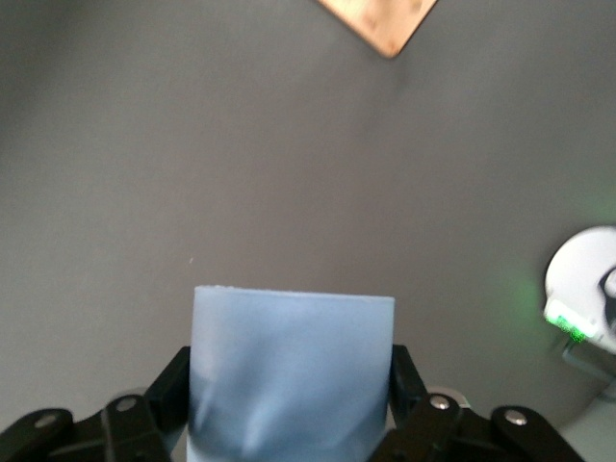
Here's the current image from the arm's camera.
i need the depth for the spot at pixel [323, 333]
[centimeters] 11.6
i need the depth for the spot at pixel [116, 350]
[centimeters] 62.1
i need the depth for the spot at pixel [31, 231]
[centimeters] 56.5
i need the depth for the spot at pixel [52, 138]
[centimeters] 52.6
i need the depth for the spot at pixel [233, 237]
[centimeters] 56.5
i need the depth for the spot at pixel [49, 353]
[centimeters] 62.3
